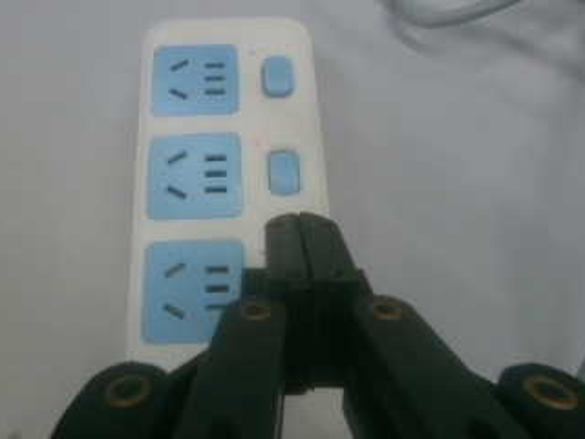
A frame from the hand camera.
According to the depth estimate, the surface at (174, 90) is 0.155 m from the camera.
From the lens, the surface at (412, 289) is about 0.172 m away.
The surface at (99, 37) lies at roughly 0.193 m from the camera.
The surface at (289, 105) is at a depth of 0.158 m.
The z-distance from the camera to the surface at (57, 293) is 0.154 m.
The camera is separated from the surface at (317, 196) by 0.147 m.
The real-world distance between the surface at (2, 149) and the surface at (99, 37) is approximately 0.073 m.
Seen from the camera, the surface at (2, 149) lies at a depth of 0.170 m.
